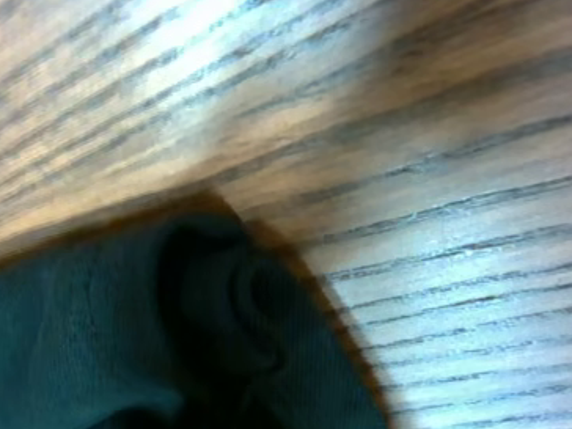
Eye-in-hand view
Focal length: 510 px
Measure the spot at (203, 288) to the dark fabric at (112, 382), straight line. Round it.

3 centimetres

What's the depth to the spot at (203, 288)?
A: 2 centimetres B: 5 centimetres C: 10 centimetres D: 1 centimetre

C

Camera-to-dark fabric at (112, 382) range?
A: 10 centimetres B: 18 centimetres

A

